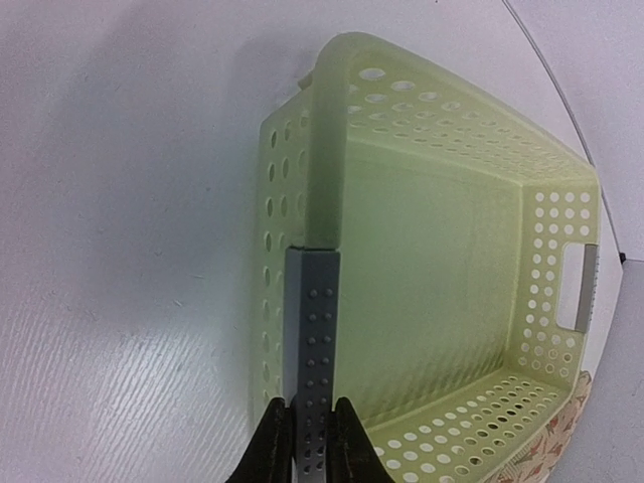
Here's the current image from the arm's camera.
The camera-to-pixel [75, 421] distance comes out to 134 mm.
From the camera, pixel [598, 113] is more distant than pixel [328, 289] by 294 mm.
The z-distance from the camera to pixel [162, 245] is 156 mm.
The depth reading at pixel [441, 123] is 165 mm.
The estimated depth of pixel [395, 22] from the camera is 216 mm.
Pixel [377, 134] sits 189 mm from the camera.
